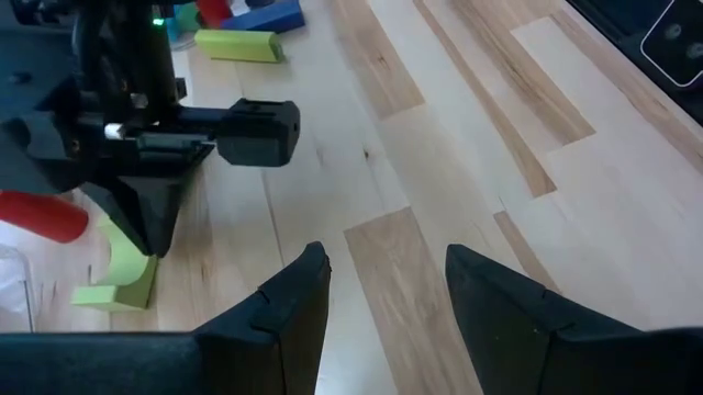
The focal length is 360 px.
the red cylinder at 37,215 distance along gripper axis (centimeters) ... 12
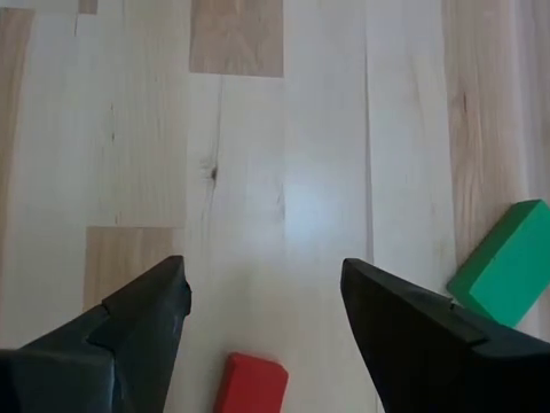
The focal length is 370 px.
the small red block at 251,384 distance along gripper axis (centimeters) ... 2
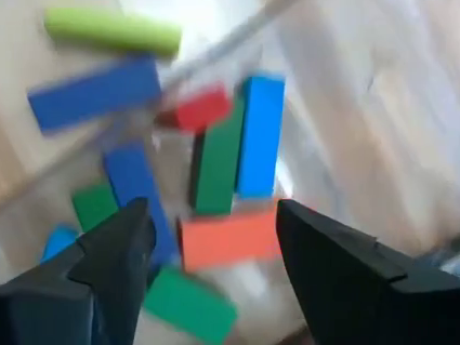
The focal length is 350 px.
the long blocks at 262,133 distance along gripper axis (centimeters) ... 12
